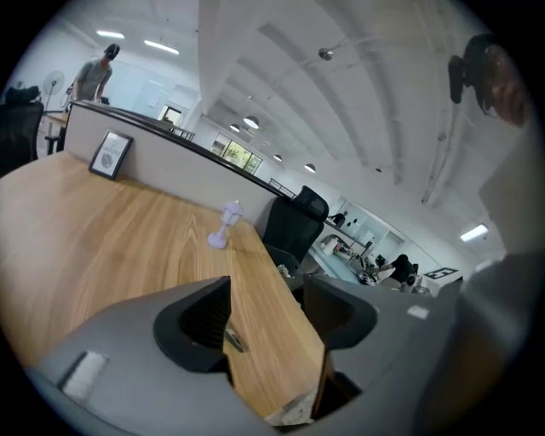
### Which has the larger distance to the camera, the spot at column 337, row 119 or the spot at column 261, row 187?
The spot at column 337, row 119.

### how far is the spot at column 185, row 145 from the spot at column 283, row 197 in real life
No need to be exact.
~640 millimeters.

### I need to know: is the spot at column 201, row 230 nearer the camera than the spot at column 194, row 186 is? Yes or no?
Yes.

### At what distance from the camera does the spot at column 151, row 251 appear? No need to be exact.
~272 millimeters.

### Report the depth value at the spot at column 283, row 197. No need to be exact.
~857 millimeters.

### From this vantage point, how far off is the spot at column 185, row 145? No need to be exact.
~493 millimeters.

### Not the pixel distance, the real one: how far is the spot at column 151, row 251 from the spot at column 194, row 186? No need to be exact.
~418 millimeters.

